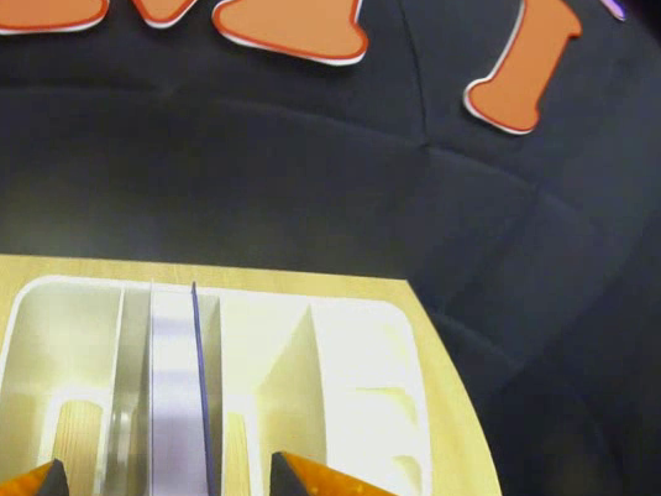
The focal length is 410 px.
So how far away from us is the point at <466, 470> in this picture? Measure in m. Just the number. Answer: 0.473
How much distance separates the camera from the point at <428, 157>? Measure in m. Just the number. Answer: 0.489
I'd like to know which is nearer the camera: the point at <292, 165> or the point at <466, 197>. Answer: point at <292, 165>
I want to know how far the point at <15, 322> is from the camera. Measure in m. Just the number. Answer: 0.222
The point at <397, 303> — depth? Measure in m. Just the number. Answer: 0.700
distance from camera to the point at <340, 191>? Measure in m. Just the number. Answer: 0.501
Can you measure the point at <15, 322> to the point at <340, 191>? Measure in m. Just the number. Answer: 0.395
